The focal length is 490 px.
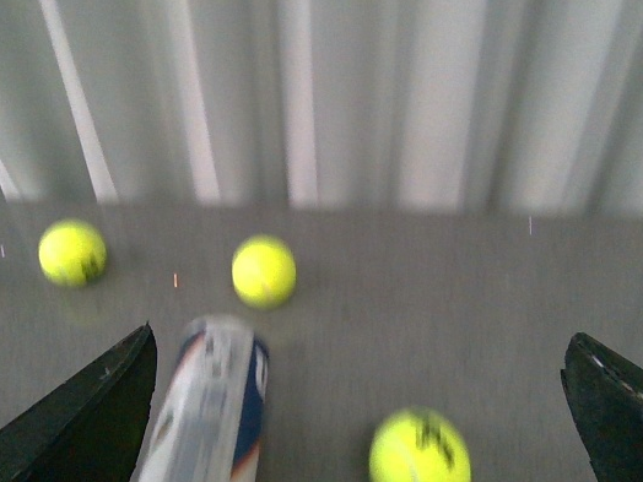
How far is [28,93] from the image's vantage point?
0.669 metres

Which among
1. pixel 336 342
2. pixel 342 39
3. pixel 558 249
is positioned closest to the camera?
pixel 336 342

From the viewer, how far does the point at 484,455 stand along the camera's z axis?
384 millimetres

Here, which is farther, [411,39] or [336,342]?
[411,39]

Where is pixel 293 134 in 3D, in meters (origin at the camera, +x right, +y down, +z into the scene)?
(-0.038, -0.145, 0.664)

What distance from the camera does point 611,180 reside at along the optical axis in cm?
71.5

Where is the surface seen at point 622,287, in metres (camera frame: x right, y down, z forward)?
(0.346, 0.054, 0.565)

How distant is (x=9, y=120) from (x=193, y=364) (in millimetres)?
528

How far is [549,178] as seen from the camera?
0.681 metres

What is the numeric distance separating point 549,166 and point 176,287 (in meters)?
0.517

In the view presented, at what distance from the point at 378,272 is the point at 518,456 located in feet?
0.836

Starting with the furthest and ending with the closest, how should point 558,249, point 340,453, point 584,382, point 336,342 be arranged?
point 558,249
point 336,342
point 340,453
point 584,382

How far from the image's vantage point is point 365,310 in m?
0.527

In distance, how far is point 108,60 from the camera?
617 mm

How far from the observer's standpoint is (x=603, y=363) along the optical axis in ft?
0.291

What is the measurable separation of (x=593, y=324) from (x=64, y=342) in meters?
0.543

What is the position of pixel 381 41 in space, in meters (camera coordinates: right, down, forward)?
(0.075, -0.252, 0.611)

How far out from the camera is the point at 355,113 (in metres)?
0.653

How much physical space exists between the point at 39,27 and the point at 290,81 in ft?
1.067

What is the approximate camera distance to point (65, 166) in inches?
29.23

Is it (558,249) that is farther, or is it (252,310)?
(558,249)

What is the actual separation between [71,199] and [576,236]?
749 millimetres

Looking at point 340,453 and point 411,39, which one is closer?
point 340,453
